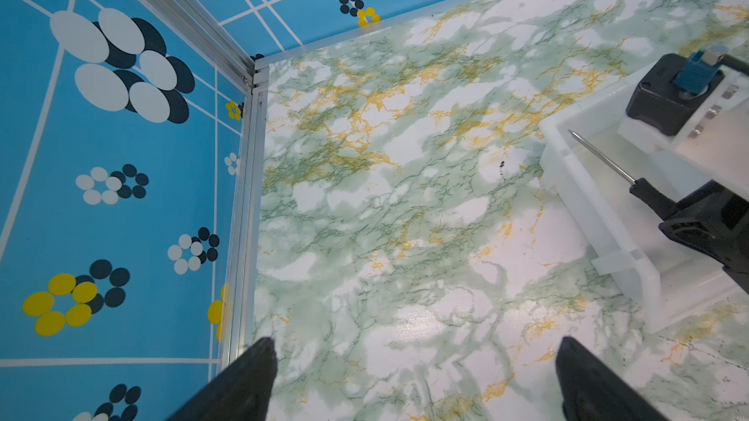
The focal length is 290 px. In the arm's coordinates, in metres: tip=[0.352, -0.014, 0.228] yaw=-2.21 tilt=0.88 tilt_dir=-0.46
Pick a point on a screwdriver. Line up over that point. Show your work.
Screwdriver: pixel (663, 206)
Spot straight below the gripper: (453, 330)
Offset right in the image ≈ 0.175 m
Offset up in the image ≈ 0.085 m
Image right, in the arm's axes = (cos(yaw), sin(yaw)) = (cos(-2.21), sin(-2.21)) = (-0.597, -0.803)
Image up, in the arm's axes = (-sin(yaw), cos(yaw)) = (0.803, -0.597)
Move = offset right × image right + offset up × image up = 0.175 × (-0.597, -0.803) + 0.085 × (0.803, -0.597) = (-0.036, -0.191) m
Target = tip + move = (0.352, -0.014) + (-0.036, -0.191) = (0.316, -0.205) m
Distance to move = √((-0.036)² + (-0.191)²) = 0.194 m
Lined up already (within 0.02 m)? 0.194 ≥ 0.02, so no
